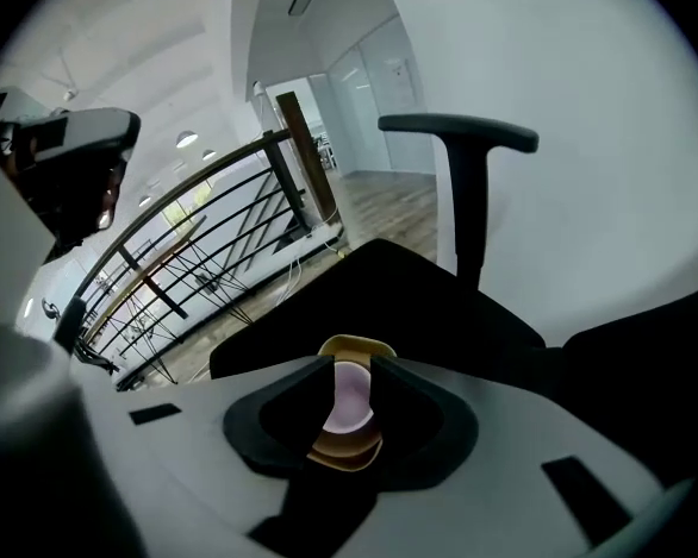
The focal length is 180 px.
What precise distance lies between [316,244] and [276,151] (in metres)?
0.823

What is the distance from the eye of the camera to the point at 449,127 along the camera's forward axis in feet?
0.585

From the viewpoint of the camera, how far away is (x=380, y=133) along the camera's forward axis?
261.1 cm

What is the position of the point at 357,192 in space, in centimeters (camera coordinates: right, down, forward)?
(13.5, -130.5, 253.1)

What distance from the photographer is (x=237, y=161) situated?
3.349 ft

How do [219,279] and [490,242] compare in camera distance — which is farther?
[219,279]

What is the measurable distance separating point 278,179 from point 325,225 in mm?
616

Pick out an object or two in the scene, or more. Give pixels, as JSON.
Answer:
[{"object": "black stair railing", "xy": [197, 233]}]

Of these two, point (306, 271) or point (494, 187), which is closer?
point (494, 187)

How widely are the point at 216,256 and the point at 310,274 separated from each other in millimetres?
805

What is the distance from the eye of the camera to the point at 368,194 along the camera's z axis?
7.711 ft

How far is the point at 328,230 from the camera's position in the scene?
1642 mm

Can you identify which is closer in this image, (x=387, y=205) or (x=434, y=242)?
(x=434, y=242)

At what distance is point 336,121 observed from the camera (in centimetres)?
310.5

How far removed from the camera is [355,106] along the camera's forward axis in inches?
101.66

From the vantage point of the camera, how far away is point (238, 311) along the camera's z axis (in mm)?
1315

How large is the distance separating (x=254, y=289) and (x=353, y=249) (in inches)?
35.42

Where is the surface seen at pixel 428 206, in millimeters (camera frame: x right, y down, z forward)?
(817, -742, 1683)
